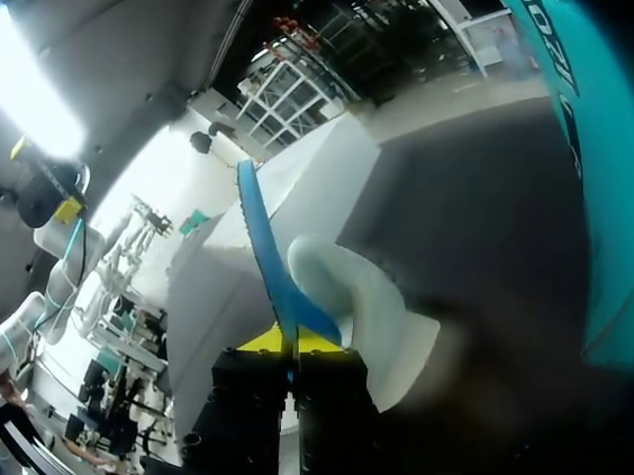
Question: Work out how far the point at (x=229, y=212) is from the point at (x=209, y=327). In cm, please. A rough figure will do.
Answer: 30 cm

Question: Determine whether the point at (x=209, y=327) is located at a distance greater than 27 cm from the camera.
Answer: Yes

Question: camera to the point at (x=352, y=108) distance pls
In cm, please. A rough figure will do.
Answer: Estimated at 300 cm.

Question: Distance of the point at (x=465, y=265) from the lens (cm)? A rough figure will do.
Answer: That's 17 cm.

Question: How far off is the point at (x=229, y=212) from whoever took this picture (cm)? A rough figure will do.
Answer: It's roughly 59 cm from the lens.

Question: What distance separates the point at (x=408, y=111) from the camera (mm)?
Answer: The point at (x=408, y=111) sits about 2330 mm away.

